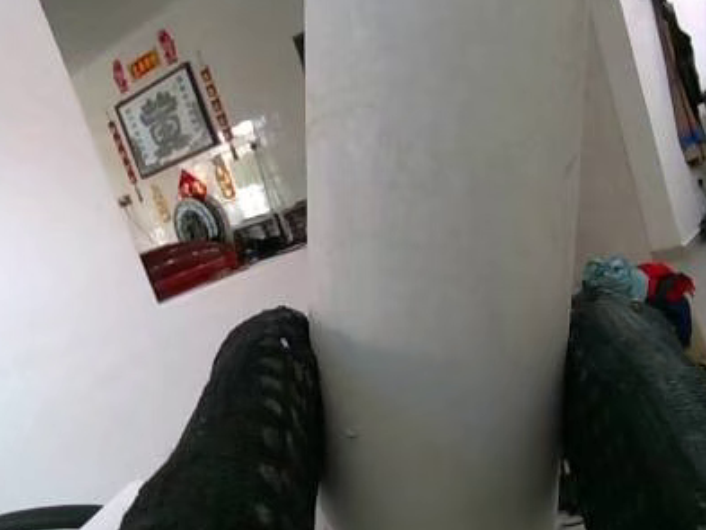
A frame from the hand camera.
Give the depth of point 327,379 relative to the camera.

~8.5cm

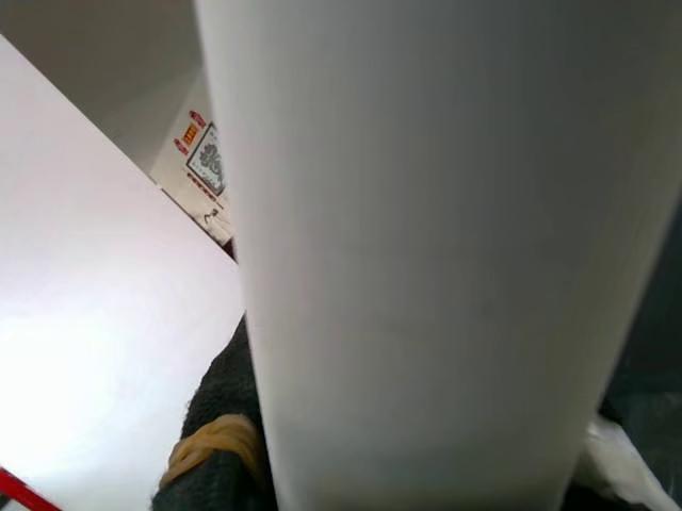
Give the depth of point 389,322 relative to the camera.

~5.3cm

